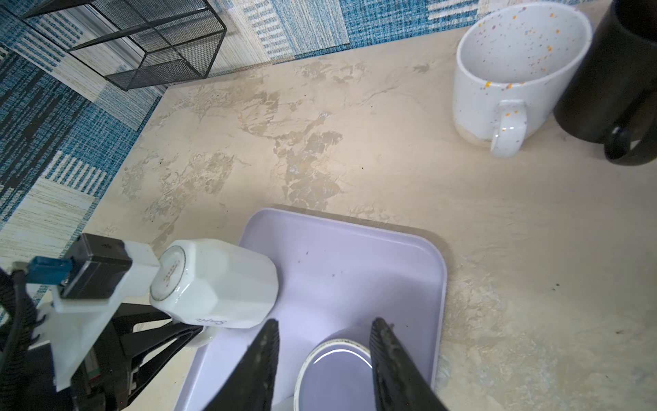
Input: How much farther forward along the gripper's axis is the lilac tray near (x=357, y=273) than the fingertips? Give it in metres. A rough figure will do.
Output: 0.14 metres
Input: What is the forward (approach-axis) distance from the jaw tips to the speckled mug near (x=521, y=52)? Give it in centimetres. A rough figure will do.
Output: 21 centimetres
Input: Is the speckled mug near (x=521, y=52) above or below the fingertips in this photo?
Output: above
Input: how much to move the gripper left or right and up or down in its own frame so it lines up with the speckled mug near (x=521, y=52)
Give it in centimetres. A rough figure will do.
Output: 20 centimetres to the right / 11 centimetres up
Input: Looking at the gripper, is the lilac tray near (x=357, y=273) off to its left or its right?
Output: right
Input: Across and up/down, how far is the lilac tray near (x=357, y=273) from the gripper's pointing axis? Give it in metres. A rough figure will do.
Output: 0.04 metres to the right / 0.10 metres down
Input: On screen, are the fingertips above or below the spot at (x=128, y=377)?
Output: above
